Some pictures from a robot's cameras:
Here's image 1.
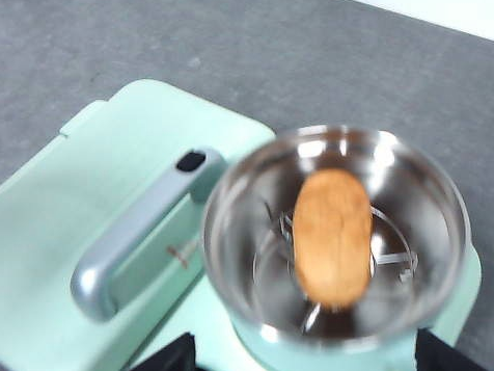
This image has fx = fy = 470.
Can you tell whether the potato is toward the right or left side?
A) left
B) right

B

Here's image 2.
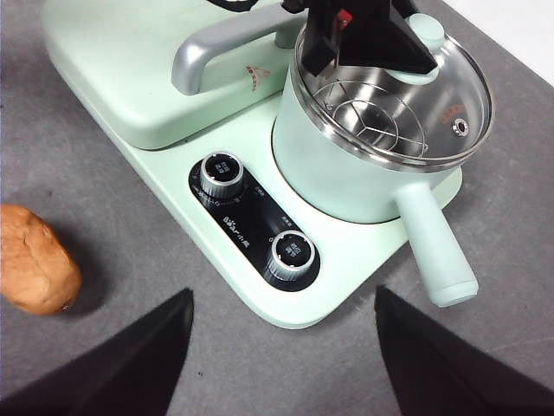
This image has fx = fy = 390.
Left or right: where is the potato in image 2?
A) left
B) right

A

